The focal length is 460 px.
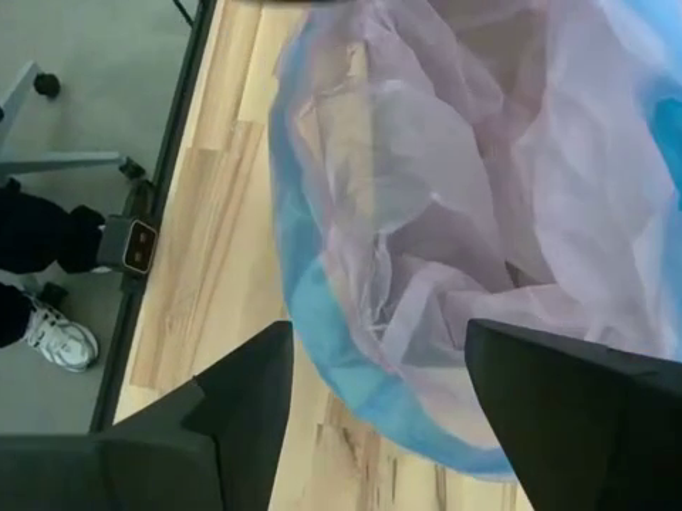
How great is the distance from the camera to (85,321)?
118.8cm

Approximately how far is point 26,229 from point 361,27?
938mm

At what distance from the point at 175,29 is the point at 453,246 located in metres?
1.412

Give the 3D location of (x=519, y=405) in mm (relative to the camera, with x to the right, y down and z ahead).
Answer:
(31, 26, 79)

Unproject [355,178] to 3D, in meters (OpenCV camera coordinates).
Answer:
(0.007, -0.035, 0.210)

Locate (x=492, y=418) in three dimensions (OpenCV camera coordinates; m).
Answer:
(0.030, 0.033, 0.092)

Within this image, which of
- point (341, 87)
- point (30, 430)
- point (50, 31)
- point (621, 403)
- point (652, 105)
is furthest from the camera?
point (50, 31)

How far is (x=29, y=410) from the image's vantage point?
115.5 cm

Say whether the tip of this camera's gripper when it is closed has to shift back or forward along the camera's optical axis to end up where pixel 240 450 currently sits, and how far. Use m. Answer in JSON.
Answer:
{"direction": "back", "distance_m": 0.038}

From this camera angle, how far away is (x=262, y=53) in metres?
0.494

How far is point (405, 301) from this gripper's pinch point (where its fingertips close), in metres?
0.089

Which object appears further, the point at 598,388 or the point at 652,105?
the point at 652,105

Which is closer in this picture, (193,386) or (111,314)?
(193,386)

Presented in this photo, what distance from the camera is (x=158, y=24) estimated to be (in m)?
1.343

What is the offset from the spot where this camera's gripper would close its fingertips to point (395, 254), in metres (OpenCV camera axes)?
(0.015, -0.019, 0.096)

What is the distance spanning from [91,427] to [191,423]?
1.425 ft

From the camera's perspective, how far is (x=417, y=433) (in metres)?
0.194

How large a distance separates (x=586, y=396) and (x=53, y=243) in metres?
1.130

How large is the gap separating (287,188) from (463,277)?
10.6 centimetres

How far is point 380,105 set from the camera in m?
0.212

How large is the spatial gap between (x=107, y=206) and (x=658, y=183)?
4.337ft

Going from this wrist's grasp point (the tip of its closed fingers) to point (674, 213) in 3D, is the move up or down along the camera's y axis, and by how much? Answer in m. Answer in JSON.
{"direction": "up", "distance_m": 0.031}

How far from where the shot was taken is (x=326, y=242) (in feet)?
0.732

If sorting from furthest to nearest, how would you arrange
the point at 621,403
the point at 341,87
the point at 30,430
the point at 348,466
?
the point at 30,430 → the point at 348,466 → the point at 341,87 → the point at 621,403

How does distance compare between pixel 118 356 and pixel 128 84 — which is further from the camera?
pixel 128 84

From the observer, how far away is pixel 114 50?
4.375 ft

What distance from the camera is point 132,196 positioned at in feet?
1.397
